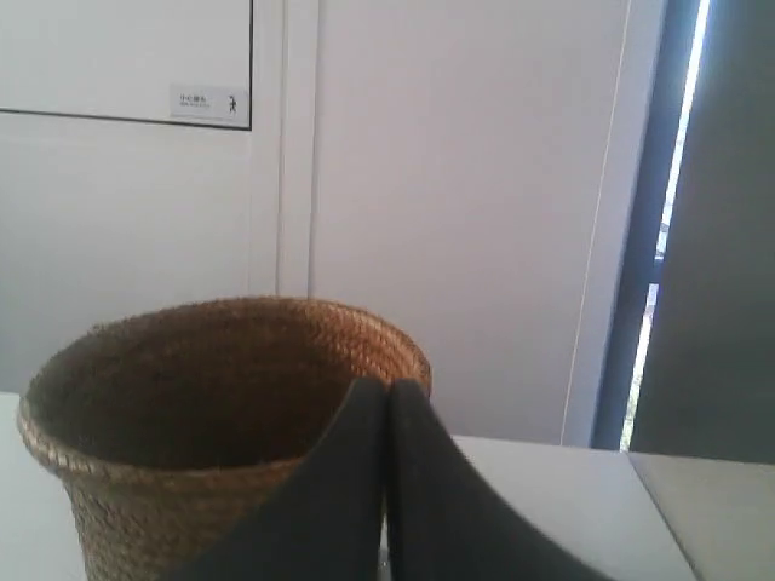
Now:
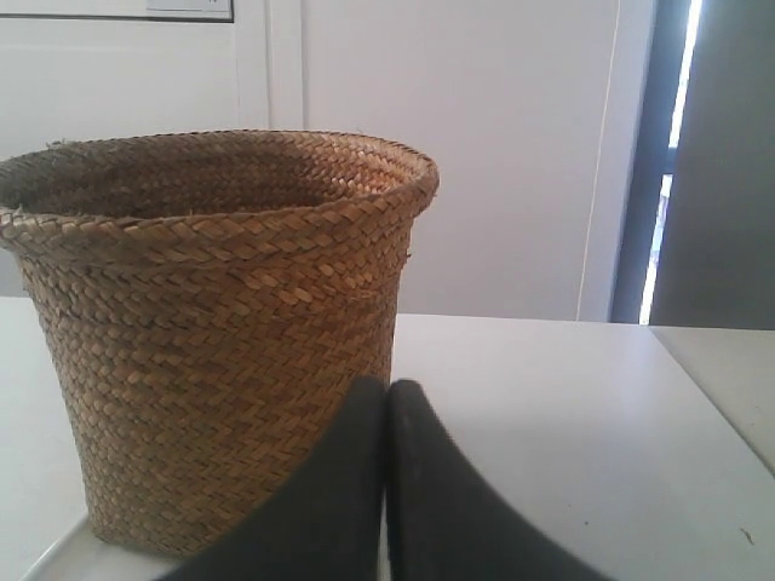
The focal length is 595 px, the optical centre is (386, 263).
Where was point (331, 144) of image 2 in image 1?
[337, 316]
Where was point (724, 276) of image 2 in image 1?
[707, 390]
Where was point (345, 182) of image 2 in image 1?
[348, 350]
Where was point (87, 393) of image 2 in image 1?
[110, 579]
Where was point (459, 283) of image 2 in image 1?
[453, 381]
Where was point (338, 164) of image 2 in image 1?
[343, 333]
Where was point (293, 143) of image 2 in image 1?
[303, 311]
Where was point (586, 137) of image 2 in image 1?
[576, 251]
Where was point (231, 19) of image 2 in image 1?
[249, 128]
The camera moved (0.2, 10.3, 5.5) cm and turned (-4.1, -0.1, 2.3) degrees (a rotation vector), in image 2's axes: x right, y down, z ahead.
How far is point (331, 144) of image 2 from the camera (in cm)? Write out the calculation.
Same point in image 1: (337, 316)
Lens distortion: small
With the camera's turn undone = (337, 316) rotated by (4.1, 0.1, -2.3) degrees = (340, 275)
Disparity in y = 275 - 144 = 131 px
Pixels from centre = 275 - 263 = 12 px
Depth = (focal length * move down - pixels from centre * move ahead) / disparity = (595 * 10.3 - 12 * 5.5) / 131 = (6128.5 - 66) / 131 = 6062.5 / 131 = 46.3 cm
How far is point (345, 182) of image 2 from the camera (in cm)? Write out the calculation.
Same point in image 1: (348, 350)
Lens distortion: small
With the camera's turn undone = (348, 350) rotated by (4.1, 0.1, -2.3) degrees = (352, 308)
Disparity in y = 308 - 182 = 126 px
Pixels from centre = 308 - 263 = 45 px
Depth = (focal length * move down - pixels from centre * move ahead) / disparity = (595 * 10.3 - 45 * 5.5) / 126 = (6128.5 - 247.5) / 126 = 5881 / 126 = 46.7 cm
